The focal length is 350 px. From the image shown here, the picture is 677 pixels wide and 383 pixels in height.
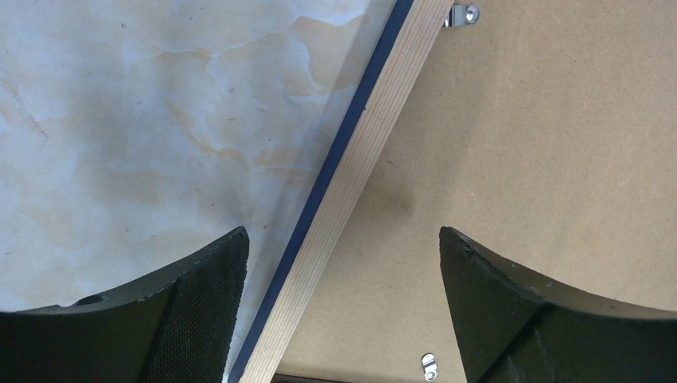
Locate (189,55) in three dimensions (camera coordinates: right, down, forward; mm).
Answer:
(-57, -50, 126)

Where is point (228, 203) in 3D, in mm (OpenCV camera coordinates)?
(-50, 5, 149)

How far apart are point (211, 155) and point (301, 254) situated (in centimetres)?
5.6

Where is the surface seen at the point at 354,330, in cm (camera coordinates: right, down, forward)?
(0.6, 7.7, 19.1)

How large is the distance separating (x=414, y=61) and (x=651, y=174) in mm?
179

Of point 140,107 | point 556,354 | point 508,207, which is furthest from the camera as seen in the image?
point 508,207

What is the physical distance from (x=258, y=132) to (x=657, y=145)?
0.23m

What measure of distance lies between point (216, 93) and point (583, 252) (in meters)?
0.23

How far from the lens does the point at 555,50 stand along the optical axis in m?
0.16

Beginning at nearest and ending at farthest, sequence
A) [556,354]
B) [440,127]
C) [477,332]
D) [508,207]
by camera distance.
[556,354] → [477,332] → [440,127] → [508,207]

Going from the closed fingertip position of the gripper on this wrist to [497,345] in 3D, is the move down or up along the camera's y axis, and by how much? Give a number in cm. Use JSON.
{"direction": "down", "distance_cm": 2.2}

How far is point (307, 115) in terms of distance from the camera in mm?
146

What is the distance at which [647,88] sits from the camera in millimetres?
184

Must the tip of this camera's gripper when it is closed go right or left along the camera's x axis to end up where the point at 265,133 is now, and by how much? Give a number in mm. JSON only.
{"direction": "left", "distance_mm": 33}

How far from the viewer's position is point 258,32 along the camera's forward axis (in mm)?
130

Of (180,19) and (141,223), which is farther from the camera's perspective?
(141,223)

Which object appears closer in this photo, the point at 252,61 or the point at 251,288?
the point at 252,61

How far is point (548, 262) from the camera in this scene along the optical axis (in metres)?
0.21

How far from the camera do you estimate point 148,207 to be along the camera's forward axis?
140mm

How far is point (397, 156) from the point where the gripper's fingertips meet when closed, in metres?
0.04

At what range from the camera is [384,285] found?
185 millimetres

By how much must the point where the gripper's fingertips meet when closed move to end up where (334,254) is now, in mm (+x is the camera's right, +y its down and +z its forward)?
(-5, 12, 22)

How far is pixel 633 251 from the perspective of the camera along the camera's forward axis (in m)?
0.23

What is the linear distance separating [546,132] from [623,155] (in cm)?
5.9

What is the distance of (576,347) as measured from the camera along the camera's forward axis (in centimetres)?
6.1

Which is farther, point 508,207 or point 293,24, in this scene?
point 508,207
